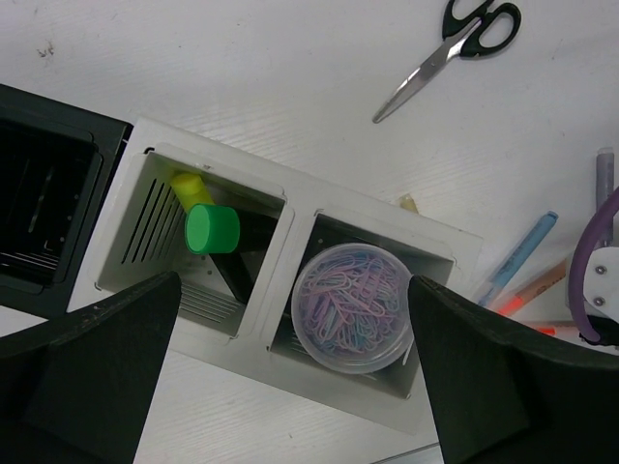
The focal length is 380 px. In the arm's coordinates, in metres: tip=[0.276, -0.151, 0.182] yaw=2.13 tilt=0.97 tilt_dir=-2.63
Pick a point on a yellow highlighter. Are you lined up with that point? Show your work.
Yellow highlighter: pixel (188, 186)
Spot straight below the gripper: (290, 278)
Gap right in the picture ≈ -0.058 m
Gap up in the picture ≈ 0.052 m
Picture right, in the arm's axes = (cos(yaw), sin(yaw)) = (cos(2.13), sin(2.13)) = (-0.531, 0.848)
Picture up, in the arm's axes = (-sin(yaw), cos(yaw)) = (-0.848, -0.531)
Move = gap right × picture right + gap up × picture up = -0.058 × (-0.531, 0.848) + 0.052 × (-0.848, -0.531) = (-0.013, -0.077) m
New position = tip + move = (0.276, -0.151) + (-0.013, -0.077) = (0.263, -0.228) m
Length of the move = √((-0.013)² + (-0.077)²) = 0.078 m
Lined up (within 0.02 m)? 0.078 ≥ 0.02, so no
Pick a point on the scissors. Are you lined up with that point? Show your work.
Scissors: pixel (462, 34)
Spot straight below the gripper: (290, 278)
Gap right in the picture ≈ 0.149 m
Gap up in the picture ≈ 0.208 m
Picture right, in the arm's axes = (cos(yaw), sin(yaw)) = (cos(2.13), sin(2.13)) = (-0.531, 0.848)
Picture up, in the arm's axes = (-sin(yaw), cos(yaw)) = (-0.848, -0.531)
Move = gap right × picture right + gap up × picture up = 0.149 × (-0.531, 0.848) + 0.208 × (-0.848, -0.531) = (-0.256, 0.016) m
New position = tip + move = (0.276, -0.151) + (-0.256, 0.016) = (0.020, -0.135) m
Length of the move = √((-0.256)² + 0.016²) = 0.256 m
Lined up (within 0.02 m)? 0.256 ≥ 0.02, so no
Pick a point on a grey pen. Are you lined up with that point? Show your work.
Grey pen: pixel (604, 161)
Spot straight below the gripper: (290, 278)
Gap right in the picture ≈ 0.271 m
Gap up in the picture ≈ 0.097 m
Picture right, in the arm's axes = (cos(yaw), sin(yaw)) = (cos(2.13), sin(2.13)) = (-0.531, 0.848)
Picture up, in the arm's axes = (-sin(yaw), cos(yaw)) = (-0.848, -0.531)
Move = gap right × picture right + gap up × picture up = 0.271 × (-0.531, 0.848) + 0.097 × (-0.848, -0.531) = (-0.226, 0.178) m
New position = tip + move = (0.276, -0.151) + (-0.226, 0.178) = (0.050, 0.027) m
Length of the move = √((-0.226)² + 0.178²) = 0.288 m
Lined up (within 0.02 m)? 0.288 ≥ 0.02, so no
